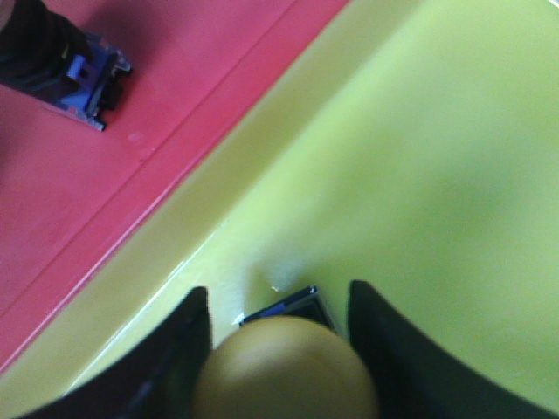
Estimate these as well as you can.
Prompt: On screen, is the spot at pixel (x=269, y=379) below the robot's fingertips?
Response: yes

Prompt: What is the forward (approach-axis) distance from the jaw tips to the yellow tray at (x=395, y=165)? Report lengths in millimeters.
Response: roughly 63 millimeters

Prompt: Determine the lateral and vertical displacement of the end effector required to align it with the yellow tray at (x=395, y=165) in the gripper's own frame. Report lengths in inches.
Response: right: 1.7 inches, then up: 1.0 inches

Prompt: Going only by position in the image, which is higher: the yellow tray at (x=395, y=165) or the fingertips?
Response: the yellow tray at (x=395, y=165)

